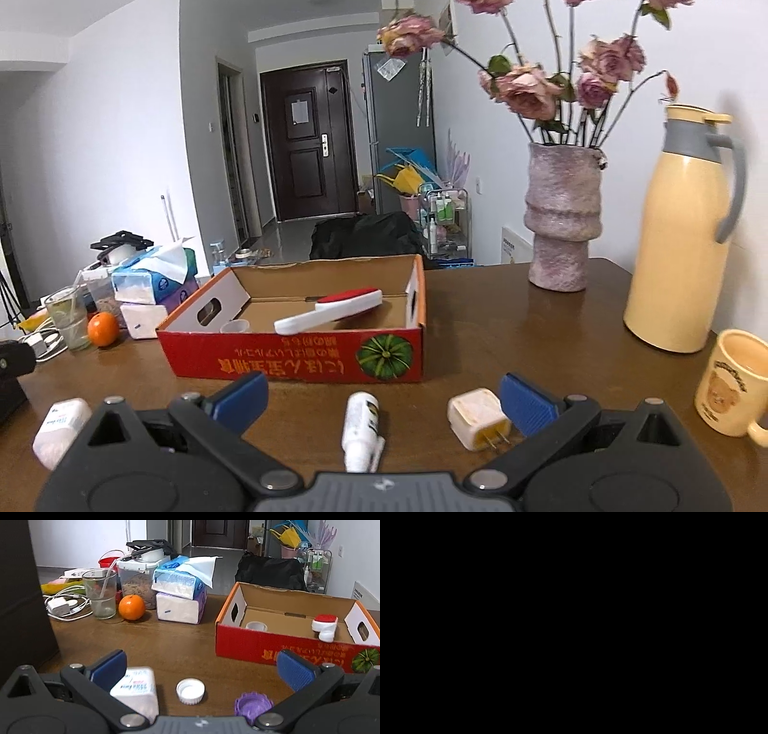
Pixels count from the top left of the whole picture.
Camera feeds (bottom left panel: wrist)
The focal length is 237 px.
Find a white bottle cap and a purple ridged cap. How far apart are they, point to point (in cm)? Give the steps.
White bottle cap: pixel (190, 691), depth: about 32.7 cm
Purple ridged cap: pixel (252, 703), depth: about 30.3 cm
Gap in the image plane: about 9.0 cm
Depth gap = 32.7 - 30.3 = 2.4 cm
Total distance = sqrt(gap in the image plane^2 + depth gap^2) = sqrt(9.0^2 + 2.4^2) = 9.3 cm
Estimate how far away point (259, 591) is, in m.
0.59
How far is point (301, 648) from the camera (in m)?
0.37
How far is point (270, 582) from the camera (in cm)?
160.7
